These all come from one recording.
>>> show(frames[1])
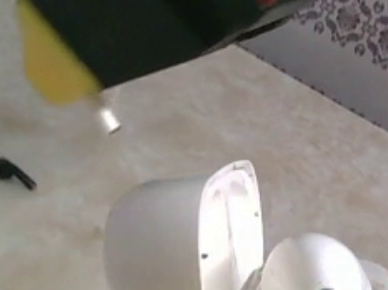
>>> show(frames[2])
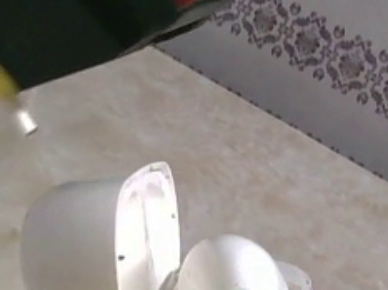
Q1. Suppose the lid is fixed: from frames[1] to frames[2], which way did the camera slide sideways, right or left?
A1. Right.

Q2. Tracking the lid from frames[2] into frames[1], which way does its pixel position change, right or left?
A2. Right.

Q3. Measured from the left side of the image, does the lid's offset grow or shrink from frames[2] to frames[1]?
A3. Grow.

